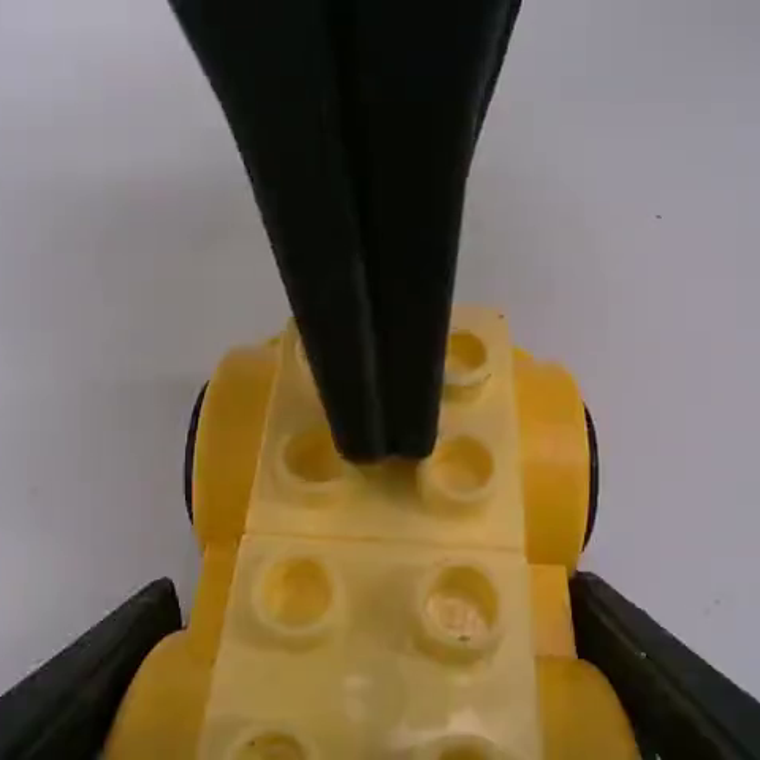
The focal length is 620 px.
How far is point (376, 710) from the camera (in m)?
0.060
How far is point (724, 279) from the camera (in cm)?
14.9
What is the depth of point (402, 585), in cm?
6.7
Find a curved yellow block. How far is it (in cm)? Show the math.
Location: (551, 407)
Edge pixels: (548, 364), (561, 565)
Span in the image = sqrt((561 - 548)^2 + (565 - 364)^2) = 201 px
True span ≈ 3.0 cm
Distance = focal length * true span / span in the image = 620 * 3.0 / 201 = 9.3 cm
